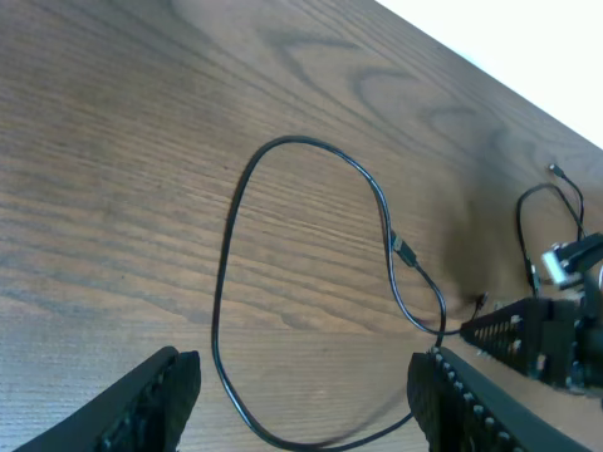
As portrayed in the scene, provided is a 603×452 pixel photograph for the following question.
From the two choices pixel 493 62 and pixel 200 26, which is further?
pixel 493 62

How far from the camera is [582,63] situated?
50.8 centimetres

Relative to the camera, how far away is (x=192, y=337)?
30.1 centimetres

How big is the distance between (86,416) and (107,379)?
0.236 meters

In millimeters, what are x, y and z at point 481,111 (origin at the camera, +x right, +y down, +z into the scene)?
(238, -152, 534)

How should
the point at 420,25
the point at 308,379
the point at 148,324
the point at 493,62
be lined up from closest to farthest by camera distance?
1. the point at 148,324
2. the point at 308,379
3. the point at 420,25
4. the point at 493,62

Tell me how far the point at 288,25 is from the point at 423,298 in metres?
0.307

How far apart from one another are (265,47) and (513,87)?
40.2 centimetres

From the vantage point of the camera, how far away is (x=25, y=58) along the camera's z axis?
0.257m

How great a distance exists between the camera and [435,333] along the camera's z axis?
1.460ft

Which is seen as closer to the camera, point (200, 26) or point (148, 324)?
point (148, 324)

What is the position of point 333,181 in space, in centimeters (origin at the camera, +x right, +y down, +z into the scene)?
(3.0, -4.2, 38.6)

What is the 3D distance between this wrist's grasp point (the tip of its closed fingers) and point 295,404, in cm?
27.6

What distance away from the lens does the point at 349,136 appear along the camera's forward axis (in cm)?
40.2

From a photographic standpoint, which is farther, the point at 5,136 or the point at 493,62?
the point at 493,62

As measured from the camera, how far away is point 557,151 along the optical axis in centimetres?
64.2

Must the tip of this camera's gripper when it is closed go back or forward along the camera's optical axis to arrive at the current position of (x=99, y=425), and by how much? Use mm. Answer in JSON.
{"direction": "back", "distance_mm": 34}

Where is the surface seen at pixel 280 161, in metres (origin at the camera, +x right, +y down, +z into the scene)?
(-0.018, -0.056, 0.355)

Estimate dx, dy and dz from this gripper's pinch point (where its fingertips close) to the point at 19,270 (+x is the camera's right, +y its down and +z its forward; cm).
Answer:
(-17.1, -0.7, 15.2)

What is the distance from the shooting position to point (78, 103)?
27.2 cm

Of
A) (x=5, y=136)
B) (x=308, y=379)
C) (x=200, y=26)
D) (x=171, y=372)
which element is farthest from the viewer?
(x=308, y=379)

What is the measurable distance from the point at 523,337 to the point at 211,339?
251mm

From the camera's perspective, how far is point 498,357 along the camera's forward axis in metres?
0.354

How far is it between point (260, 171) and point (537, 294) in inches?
17.57

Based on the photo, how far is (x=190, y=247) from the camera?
0.306 meters

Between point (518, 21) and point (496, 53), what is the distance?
5.9cm

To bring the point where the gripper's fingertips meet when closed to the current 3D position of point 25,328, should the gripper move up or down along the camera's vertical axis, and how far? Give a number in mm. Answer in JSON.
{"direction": "down", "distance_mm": 28}
